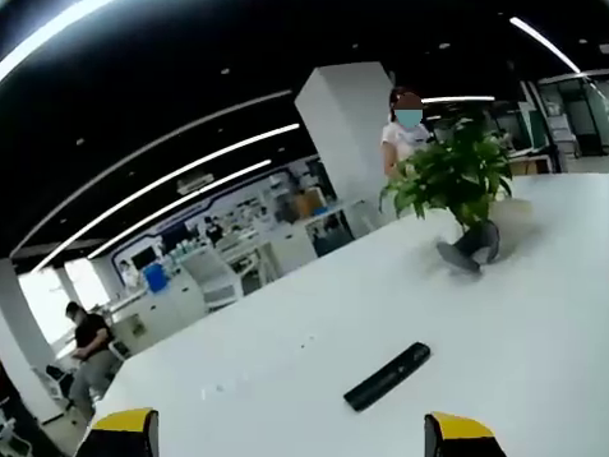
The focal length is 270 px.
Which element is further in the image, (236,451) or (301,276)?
(301,276)

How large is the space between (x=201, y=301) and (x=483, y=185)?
2432mm

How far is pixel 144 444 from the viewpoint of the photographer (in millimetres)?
58

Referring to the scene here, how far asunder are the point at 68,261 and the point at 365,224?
5.617m

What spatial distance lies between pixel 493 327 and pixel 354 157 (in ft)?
9.630

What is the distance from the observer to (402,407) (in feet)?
0.908

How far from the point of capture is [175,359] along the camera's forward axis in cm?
71.0

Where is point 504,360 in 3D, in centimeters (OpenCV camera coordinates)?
(28.2, 16.4, 26.2)

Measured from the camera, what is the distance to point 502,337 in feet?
0.994

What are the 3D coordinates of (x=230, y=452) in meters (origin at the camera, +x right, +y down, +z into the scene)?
(-0.112, 0.331, 0.289)

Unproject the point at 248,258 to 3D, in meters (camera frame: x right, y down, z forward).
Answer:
(-0.582, 0.305, 2.746)

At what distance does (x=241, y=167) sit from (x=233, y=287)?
349.7cm

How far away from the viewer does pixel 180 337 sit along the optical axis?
88.6 centimetres

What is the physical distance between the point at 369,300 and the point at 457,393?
14.05 inches

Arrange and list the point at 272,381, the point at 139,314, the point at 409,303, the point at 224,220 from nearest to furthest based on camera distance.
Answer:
the point at 272,381
the point at 409,303
the point at 139,314
the point at 224,220

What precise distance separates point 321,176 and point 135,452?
191.29 inches

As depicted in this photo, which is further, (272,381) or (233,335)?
(233,335)

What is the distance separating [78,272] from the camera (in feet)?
13.025

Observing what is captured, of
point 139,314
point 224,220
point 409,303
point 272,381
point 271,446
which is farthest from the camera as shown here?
point 224,220

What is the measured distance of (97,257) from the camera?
4.474m

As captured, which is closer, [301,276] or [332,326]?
[332,326]

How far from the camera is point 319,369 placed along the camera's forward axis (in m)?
0.432

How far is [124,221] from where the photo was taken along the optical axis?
4.639 meters
